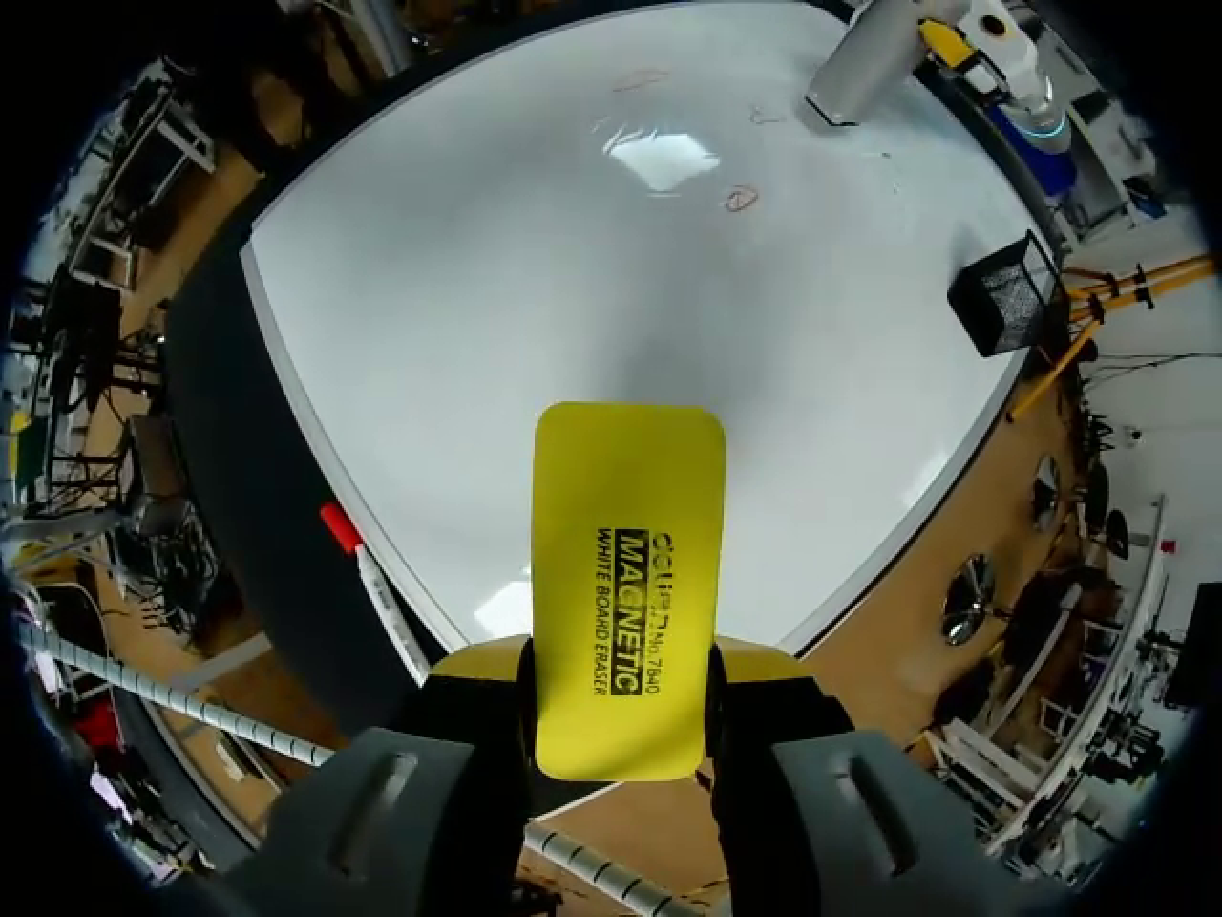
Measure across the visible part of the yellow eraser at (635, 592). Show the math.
Real size: about 4.1 cm
Opposite edges: (533, 589), (714, 596)
Size in pixels = sqrt((714 - 533)^2 + (596 - 589)^2) = 181 px
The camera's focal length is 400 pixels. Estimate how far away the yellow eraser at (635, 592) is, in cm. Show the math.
Distance from the camera = focal length * real size / size in pixels = 400 * 4.1 / 181 = 9.1 cm
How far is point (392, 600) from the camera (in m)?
0.225
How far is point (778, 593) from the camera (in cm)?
23.9
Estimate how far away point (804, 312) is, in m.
0.239
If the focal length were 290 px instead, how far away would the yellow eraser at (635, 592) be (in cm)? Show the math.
Distance from the camera = focal length * real size / size in pixels = 290 * 4.1 / 181 = 6.6 cm
